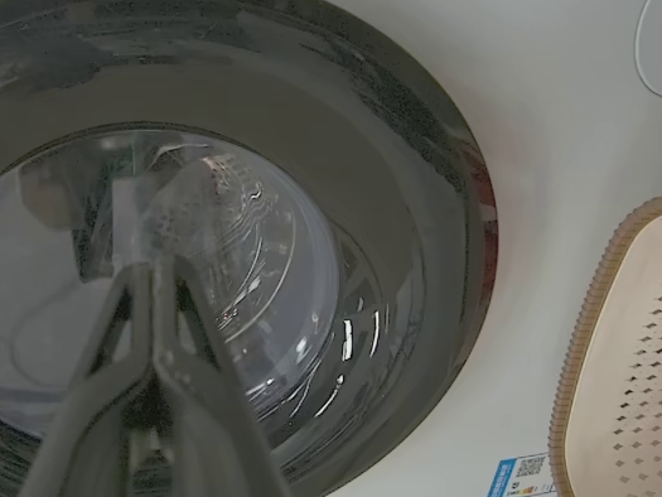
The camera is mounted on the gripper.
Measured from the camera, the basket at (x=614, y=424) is 54.8 cm away.
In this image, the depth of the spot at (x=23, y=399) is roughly 45.3 cm.
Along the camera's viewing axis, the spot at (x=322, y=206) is 39.5 cm out.
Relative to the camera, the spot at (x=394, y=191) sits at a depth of 39.9 cm.
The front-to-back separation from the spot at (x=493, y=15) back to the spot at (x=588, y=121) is 6.6 cm.
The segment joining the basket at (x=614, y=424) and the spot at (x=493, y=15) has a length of 32.7 cm.
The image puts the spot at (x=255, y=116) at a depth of 33.9 cm.
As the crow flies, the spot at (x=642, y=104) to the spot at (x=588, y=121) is 3.6 cm.
